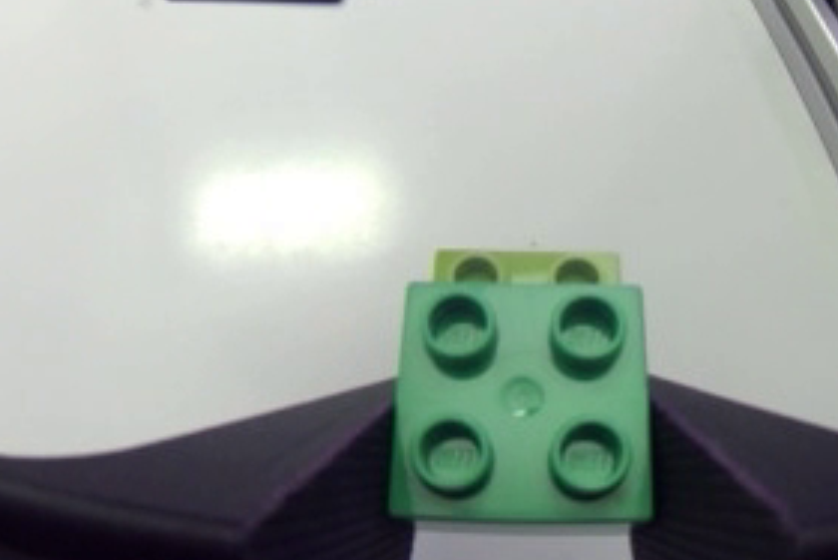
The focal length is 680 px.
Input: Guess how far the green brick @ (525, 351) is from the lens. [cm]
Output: 8.8
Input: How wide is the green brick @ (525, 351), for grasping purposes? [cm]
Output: 3.3
